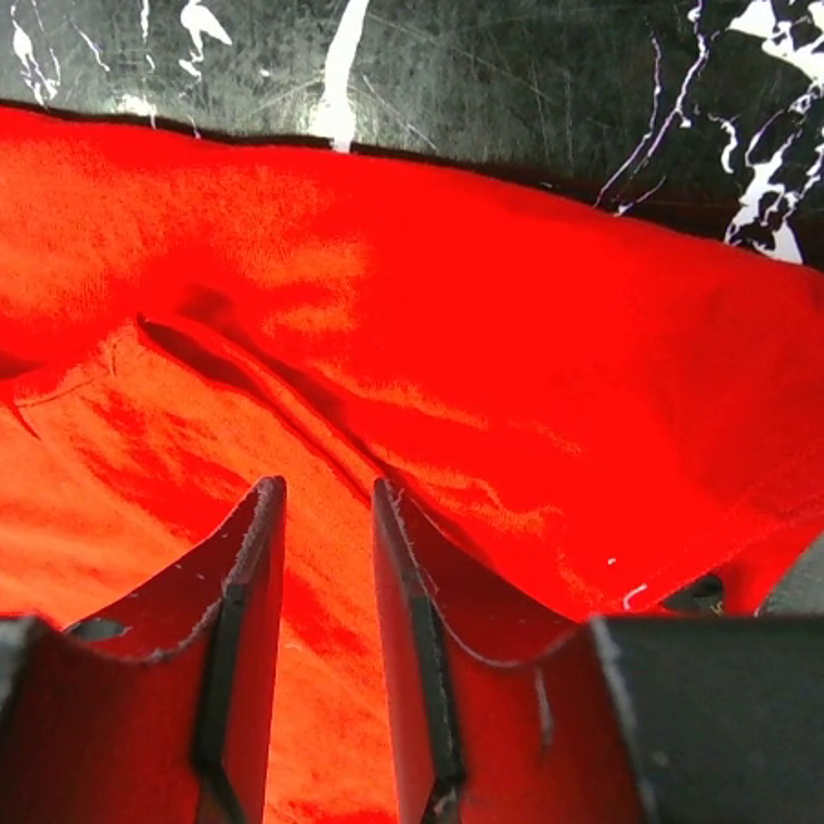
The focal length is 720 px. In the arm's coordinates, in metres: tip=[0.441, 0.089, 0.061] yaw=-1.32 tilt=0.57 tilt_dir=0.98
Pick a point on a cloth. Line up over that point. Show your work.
Cloth: pixel (41, 337)
Where the gripper would land: (394, 406)
Error right in the image ≈ -0.121 m
Error up in the image ≈ 0.002 m
Image right, in the arm's axes = (cos(yaw), sin(yaw)) = (cos(-1.32), sin(-1.32)) = (0.248, -0.969)
Image up, in the arm's axes = (-sin(yaw), cos(yaw)) = (0.969, 0.248)
Move = error right × image right + error up × image up = -0.121 × (0.248, -0.969) + 0.002 × (0.969, 0.248) = (-0.028, 0.118) m
Target = tip + move = (0.441, 0.089) + (-0.028, 0.118) = (0.413, 0.207) m
Distance to move = √((-0.028)² + 0.118²) = 0.121 m
Lined up before the move (within 0.02 m)? 0.121 ≥ 0.02, so no
